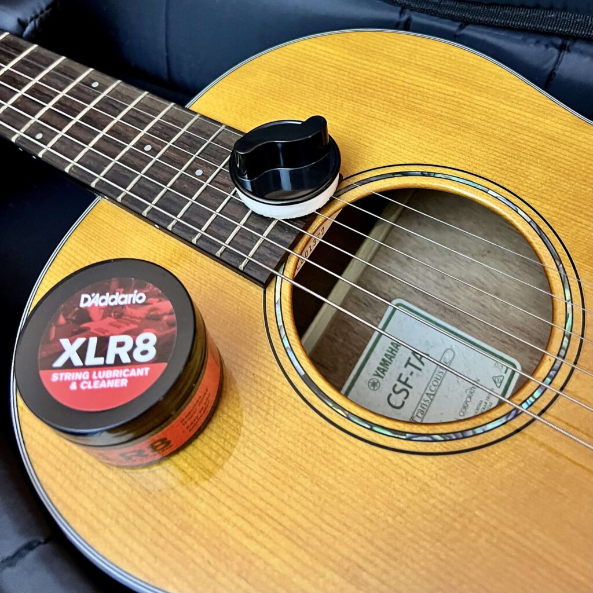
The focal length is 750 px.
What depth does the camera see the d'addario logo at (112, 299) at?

roughly 21.8 centimeters

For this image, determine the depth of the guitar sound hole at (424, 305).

roughly 31.4 centimeters

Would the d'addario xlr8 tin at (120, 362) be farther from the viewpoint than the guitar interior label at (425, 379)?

no

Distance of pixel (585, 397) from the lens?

roughly 23.9 centimeters

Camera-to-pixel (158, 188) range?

roughly 28.1 centimeters

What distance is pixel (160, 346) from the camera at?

roughly 21.1 centimeters

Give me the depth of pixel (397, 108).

roughly 29.8 centimeters

